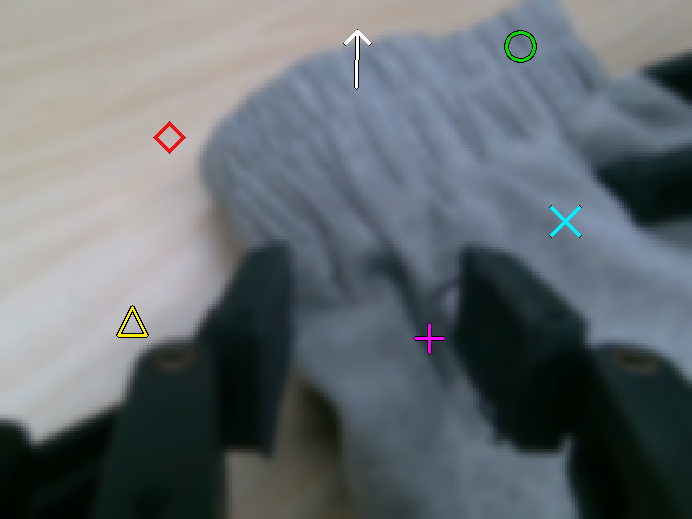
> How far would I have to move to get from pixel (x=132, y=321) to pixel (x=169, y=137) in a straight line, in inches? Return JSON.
{"estimate_in": 2.6}
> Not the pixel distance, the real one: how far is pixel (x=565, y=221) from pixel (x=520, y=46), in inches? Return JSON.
{"estimate_in": 2.8}
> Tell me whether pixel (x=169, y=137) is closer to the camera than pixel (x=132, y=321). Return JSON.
{"estimate": false}
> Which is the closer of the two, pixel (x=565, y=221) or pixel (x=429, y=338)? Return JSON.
{"estimate": "pixel (x=429, y=338)"}
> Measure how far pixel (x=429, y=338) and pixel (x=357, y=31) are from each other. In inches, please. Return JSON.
{"estimate_in": 6.0}
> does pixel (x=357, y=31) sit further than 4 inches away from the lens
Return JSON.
{"estimate": true}
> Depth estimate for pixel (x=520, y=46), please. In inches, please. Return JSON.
{"estimate_in": 6.5}
